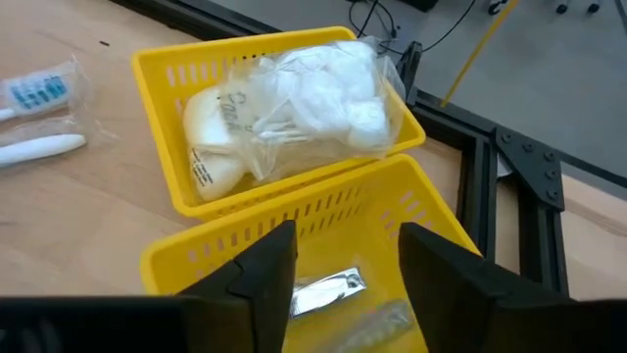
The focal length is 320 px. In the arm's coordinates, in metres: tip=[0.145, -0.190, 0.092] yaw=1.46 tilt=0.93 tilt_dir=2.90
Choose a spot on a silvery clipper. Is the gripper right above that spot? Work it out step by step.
Silvery clipper: pixel (328, 292)
Going straight down, the gripper lands at: (308, 288)
Gap right in the image ~ 0.012 m
Gap up in the image ~ -0.002 m
Image right, in the arm's axes = (cos(yaw), sin(yaw)) = (cos(1.46), sin(1.46)) = (0.111, 0.994)
Image up, in the arm's axes = (-sin(yaw), cos(yaw)) = (-0.994, 0.111)
Move = gap right * image right + gap up * image up = 0.012 * (0.111, 0.994) + (-0.002) * (-0.994, 0.111) = (0.003, 0.012) m
Target = tip + move = (0.145, -0.190) + (0.003, 0.012) = (0.148, -0.178) m
Length of the move = sqrt(0.003**2 + 0.012**2) = 0.012 m
Lined up (within 0.02 m)? 0.012 < 0.02, so yes
